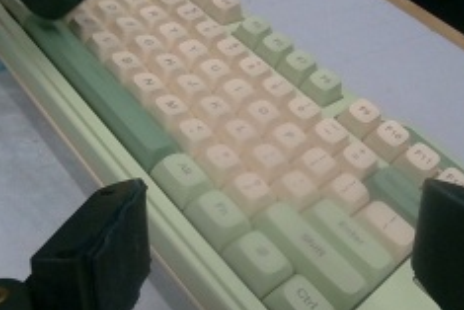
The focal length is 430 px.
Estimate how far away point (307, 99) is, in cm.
22.0
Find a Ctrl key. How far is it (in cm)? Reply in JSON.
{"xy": [299, 307], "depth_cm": 14.7}
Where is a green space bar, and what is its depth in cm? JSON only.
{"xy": [139, 133], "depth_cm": 18.3}
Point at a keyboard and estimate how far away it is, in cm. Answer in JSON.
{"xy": [192, 103], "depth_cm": 20.9}
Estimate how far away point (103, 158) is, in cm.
18.2
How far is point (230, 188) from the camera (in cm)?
17.7
